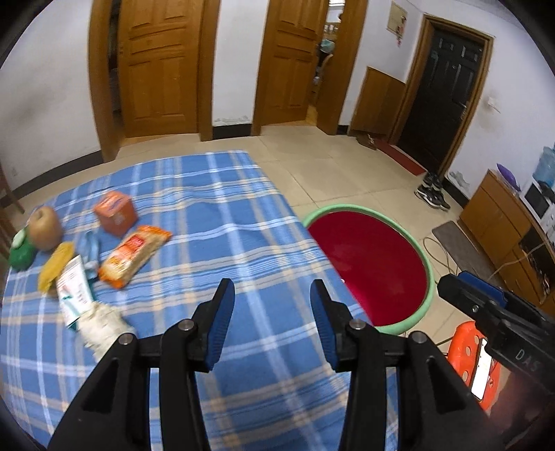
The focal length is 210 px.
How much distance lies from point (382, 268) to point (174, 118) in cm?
197.3

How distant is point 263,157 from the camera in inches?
60.82

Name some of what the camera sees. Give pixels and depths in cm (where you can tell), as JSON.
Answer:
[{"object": "yellow wrapper", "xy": [56, 265]}, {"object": "orange snack packet", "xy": [134, 255], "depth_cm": 20.6}, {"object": "crumpled white paper", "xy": [101, 326]}, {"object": "brown apple", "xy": [45, 229]}, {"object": "green bottle", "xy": [21, 252]}, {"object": "orange box", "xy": [116, 213], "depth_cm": 21.8}]

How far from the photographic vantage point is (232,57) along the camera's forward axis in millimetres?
1193

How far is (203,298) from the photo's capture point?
0.208 meters

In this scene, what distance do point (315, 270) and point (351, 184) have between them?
1372mm

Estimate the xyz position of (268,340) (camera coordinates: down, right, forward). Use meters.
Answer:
(0.108, -0.007, 0.188)

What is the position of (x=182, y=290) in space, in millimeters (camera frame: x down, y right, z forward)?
(66, -100, 209)

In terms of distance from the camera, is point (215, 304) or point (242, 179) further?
point (242, 179)

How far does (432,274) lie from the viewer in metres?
0.270

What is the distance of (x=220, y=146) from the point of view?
1.594m

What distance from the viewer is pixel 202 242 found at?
0.258m

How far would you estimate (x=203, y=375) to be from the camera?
15.3 cm

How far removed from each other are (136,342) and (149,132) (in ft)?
7.132

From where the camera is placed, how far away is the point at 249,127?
1.732 meters

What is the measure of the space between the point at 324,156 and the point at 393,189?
64.0 cm

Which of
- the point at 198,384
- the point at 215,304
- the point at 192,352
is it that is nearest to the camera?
the point at 192,352

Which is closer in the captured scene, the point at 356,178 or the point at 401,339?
the point at 401,339
